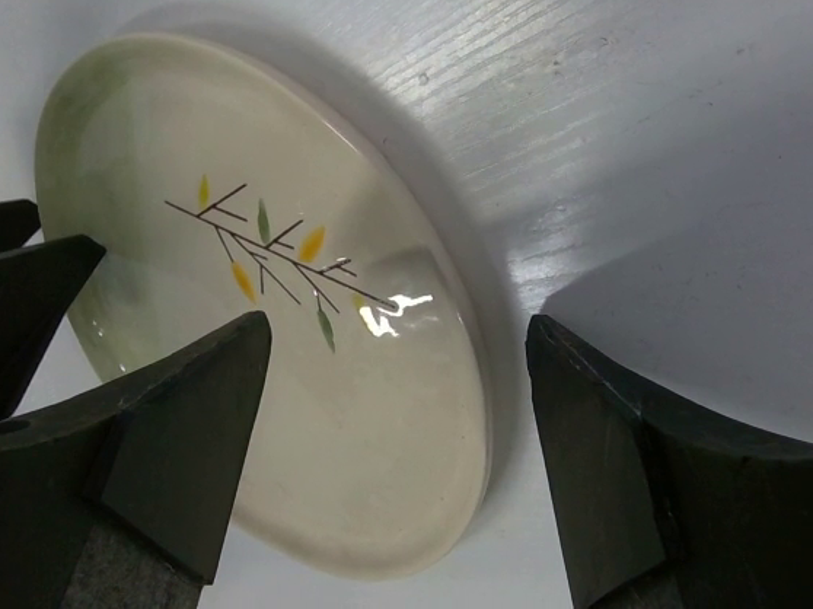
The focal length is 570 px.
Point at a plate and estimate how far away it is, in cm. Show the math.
Pixel: (232, 197)
Endpoints: (61, 78), (474, 512)
Apparent span = √((474 − 61)² + (512 − 78)²) = 599 px
Real span ≈ 19.7 cm
Depth = focal length × real span / apparent span = 570 × 19.7 / 599 = 18.7 cm
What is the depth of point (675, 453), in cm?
6.4
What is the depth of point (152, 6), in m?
0.17
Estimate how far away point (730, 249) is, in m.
0.12
